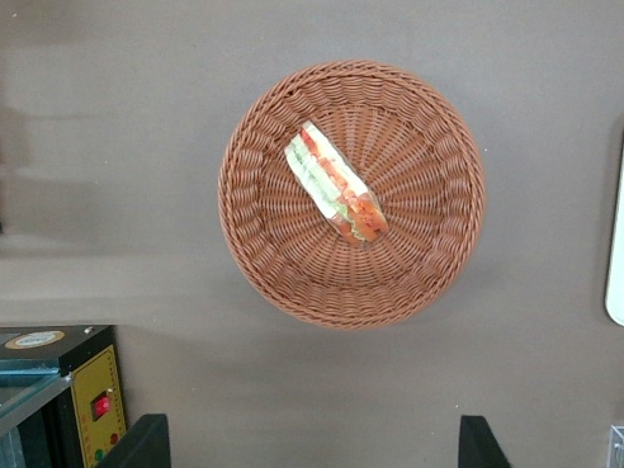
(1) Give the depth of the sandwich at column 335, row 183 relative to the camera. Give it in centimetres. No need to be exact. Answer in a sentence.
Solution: The camera is separated from the sandwich at column 335, row 183 by 48 centimetres.
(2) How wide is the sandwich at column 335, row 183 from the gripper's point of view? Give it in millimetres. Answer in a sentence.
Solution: The sandwich at column 335, row 183 has a width of 49 millimetres.
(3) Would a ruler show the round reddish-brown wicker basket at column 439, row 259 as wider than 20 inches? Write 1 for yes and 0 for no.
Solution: 0
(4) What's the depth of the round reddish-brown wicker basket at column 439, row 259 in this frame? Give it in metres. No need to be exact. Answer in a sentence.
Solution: Seen from the camera, the round reddish-brown wicker basket at column 439, row 259 lies at a depth of 0.57 metres.
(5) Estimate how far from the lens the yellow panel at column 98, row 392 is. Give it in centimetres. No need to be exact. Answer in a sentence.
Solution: The yellow panel at column 98, row 392 is at a depth of 59 centimetres.
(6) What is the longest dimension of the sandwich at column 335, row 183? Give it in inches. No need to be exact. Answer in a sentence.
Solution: The estimate for the length of the sandwich at column 335, row 183 is 6 inches.
